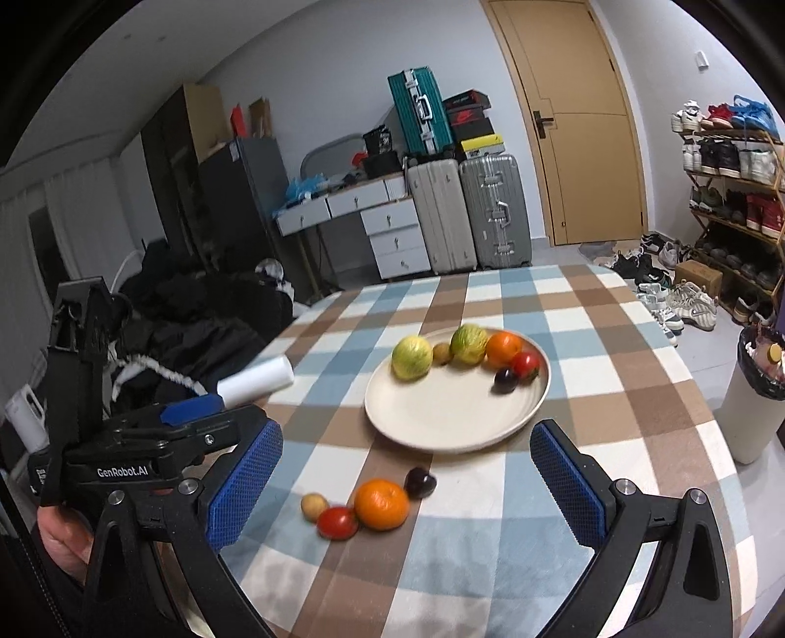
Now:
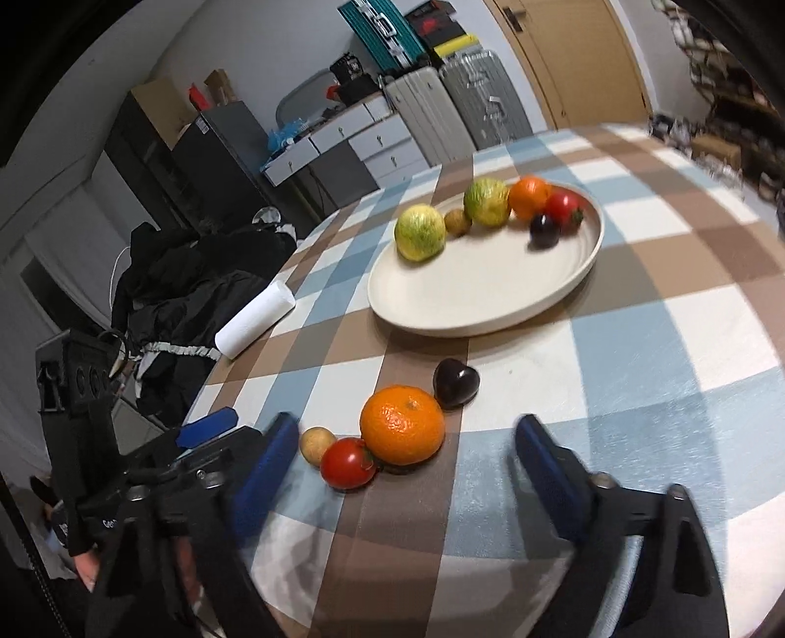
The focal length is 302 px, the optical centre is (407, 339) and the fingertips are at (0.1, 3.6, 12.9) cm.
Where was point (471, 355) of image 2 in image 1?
[433, 464]
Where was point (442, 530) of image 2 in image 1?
[398, 573]
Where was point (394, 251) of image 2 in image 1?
[388, 366]
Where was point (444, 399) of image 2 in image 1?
[411, 493]
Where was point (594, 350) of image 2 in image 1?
[517, 476]
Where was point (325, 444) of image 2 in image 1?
[322, 506]
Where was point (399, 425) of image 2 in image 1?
[383, 505]
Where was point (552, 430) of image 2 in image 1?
[477, 522]
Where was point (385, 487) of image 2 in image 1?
[362, 541]
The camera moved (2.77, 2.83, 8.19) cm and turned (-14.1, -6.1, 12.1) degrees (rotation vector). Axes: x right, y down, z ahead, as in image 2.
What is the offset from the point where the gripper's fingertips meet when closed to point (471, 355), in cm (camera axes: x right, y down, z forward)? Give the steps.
Same point in image 1: (433, 464)
Lens distortion: too large to triangulate
Estimated depth ~ 18.4 cm
Right of the camera = (x - centre x) * depth / focal length = (471 - 407) * 18.4 / 302 = 3.9 cm
Down from the camera = (y - centre y) * depth / focal length = (355 - 339) * 18.4 / 302 = 1.0 cm
Offset = (right, down, depth) - fingertips = (3.9, 1.0, 18.4) - (0.1, 3.6, 12.9) = (3.8, -2.6, 5.5) cm
Would closing now pinch that exact spot? no
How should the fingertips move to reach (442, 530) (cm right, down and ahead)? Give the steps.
Same point in image 1: (398, 573)
Lens distortion: too large to triangulate
Estimated depth ~ 12.1 cm
Right of the camera ~ 1.7 cm
Down from the camera ~ 9.0 cm
Offset = (right, down, depth) - fingertips = (1.7, 9.0, 12.1) - (0.1, 3.6, 12.9) = (1.6, 5.4, -0.8) cm
Would closing now pinch that exact spot? no
